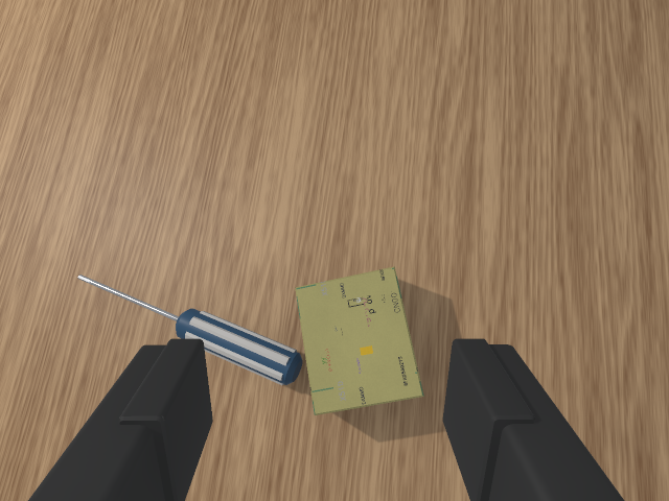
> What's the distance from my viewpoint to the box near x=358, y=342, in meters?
approximately 0.213 m
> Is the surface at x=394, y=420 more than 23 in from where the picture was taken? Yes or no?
no
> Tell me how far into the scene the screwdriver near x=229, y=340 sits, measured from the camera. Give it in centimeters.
approximately 23.8 cm
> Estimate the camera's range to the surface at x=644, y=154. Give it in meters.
approximately 0.246 m
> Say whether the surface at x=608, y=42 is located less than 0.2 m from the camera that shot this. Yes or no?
no
